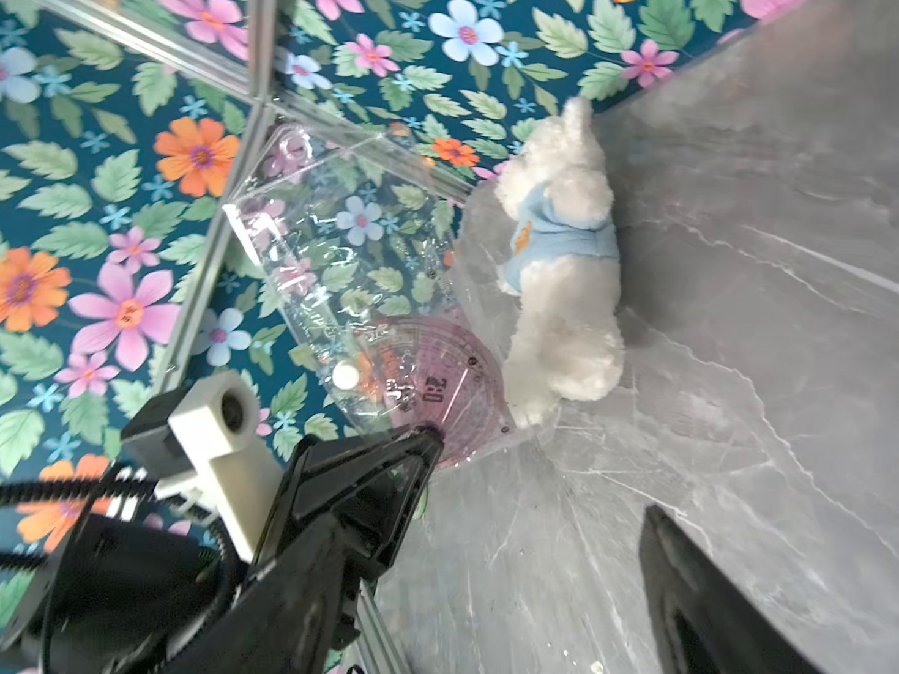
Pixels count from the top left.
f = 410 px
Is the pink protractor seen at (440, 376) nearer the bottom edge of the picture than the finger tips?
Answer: No.
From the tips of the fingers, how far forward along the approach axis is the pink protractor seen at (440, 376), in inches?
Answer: 4.5 inches.
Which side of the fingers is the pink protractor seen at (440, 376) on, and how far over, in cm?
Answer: Left by 2.2 centimetres.
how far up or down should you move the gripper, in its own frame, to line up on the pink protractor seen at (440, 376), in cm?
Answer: Down by 4.2 centimetres.
